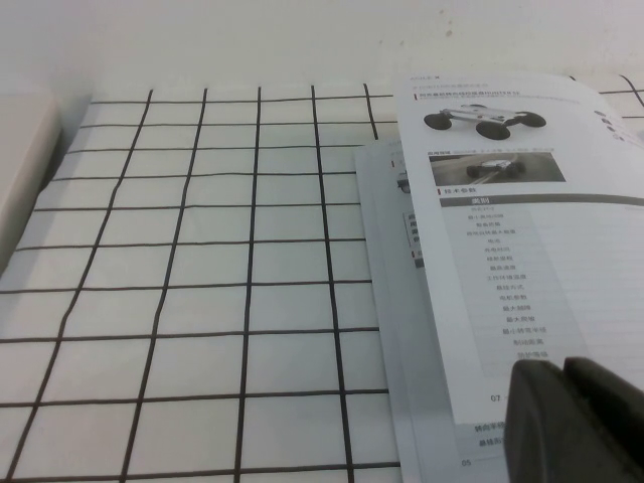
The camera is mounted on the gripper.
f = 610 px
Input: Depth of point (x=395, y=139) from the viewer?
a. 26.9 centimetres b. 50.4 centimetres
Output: b
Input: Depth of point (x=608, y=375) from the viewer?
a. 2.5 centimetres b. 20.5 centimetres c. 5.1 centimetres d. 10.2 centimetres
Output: d
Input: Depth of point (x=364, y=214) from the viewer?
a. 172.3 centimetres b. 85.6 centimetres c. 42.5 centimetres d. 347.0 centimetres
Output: c
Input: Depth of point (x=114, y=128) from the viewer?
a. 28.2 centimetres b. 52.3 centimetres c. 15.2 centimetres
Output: b
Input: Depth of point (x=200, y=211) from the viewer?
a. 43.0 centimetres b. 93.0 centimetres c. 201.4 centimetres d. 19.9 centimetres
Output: a
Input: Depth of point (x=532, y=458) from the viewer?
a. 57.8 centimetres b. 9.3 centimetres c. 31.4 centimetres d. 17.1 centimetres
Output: b
